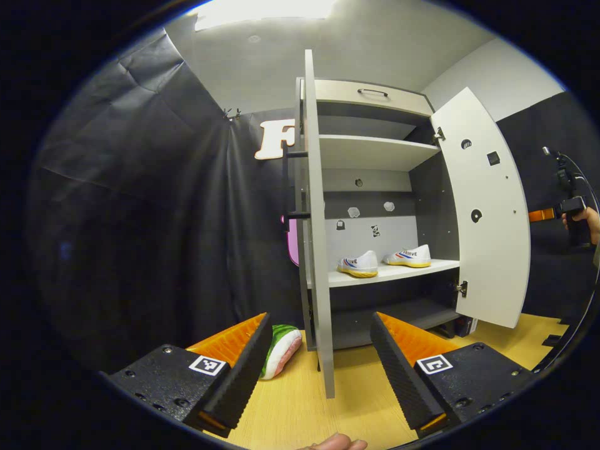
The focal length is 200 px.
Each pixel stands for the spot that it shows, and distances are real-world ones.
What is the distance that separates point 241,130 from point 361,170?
2.389 ft

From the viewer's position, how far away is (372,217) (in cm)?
73.6

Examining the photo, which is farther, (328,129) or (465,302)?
(328,129)

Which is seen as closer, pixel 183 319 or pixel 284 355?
pixel 284 355

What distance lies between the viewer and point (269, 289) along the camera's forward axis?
0.92 metres

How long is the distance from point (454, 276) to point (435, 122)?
0.61 m

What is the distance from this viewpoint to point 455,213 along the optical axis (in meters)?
0.48

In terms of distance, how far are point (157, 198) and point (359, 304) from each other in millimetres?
831

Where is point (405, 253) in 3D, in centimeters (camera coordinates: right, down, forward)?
(32.3, 10.0, 54.9)

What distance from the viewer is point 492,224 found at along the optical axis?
324mm

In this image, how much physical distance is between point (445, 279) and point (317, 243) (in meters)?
0.60

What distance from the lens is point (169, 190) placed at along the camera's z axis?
0.58 meters

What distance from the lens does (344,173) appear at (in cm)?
75.3

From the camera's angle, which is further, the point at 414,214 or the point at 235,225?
the point at 235,225

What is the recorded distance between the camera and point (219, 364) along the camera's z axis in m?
0.07

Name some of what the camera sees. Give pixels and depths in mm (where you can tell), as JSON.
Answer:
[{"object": "pale grey wall", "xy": [272, 69]}, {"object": "shoe cabinet", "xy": [369, 150], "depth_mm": 595}, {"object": "ceiling light", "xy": [262, 9]}]

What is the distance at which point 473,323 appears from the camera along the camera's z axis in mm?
398

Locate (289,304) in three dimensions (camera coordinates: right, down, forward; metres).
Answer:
(-0.062, 0.444, 0.913)
